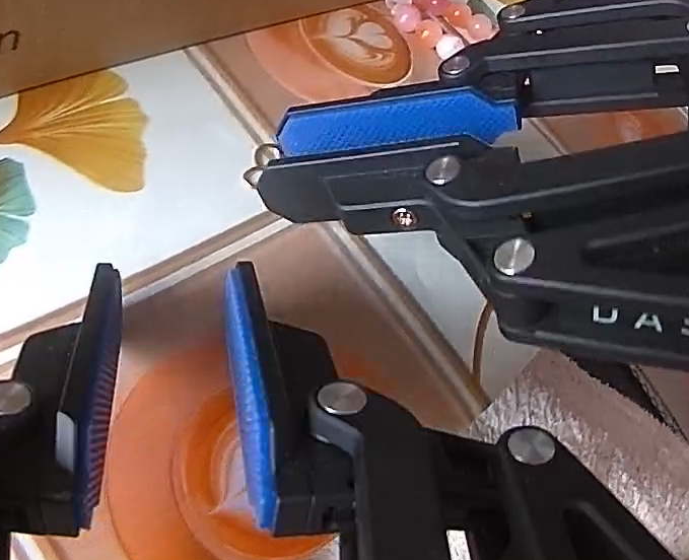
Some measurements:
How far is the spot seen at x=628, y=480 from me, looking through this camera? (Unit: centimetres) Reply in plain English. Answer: The depth is 20.4 cm.
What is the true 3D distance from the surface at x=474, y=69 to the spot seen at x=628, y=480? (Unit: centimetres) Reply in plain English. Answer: Straight line: 15.8 cm.
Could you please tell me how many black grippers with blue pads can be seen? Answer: There are two black grippers with blue pads.
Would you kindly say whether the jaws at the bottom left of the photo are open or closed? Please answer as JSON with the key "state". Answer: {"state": "open"}
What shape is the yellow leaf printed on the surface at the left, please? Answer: Fan-shaped
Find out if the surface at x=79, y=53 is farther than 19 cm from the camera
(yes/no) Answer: No.
